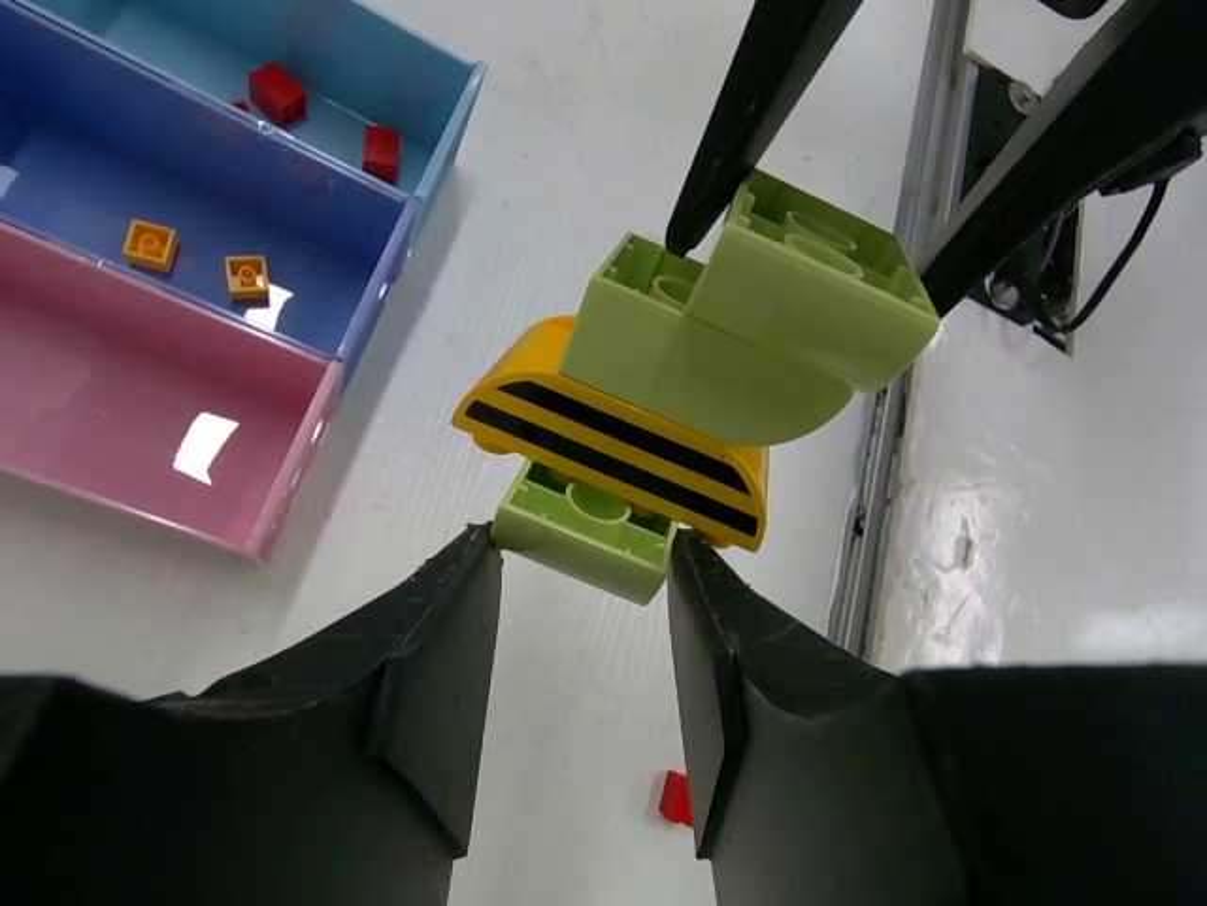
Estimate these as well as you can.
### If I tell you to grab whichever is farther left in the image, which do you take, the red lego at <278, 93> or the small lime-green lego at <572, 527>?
the red lego

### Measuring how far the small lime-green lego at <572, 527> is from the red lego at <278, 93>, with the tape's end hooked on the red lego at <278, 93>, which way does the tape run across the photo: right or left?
right

